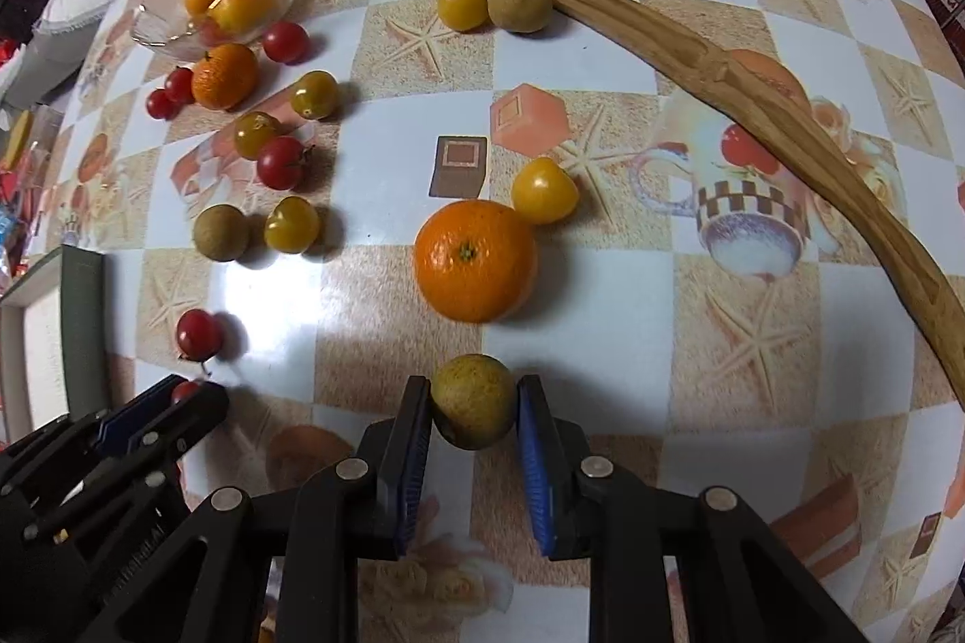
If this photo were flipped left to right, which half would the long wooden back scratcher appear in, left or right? left
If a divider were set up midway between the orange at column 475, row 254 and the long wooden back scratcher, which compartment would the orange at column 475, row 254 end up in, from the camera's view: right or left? left
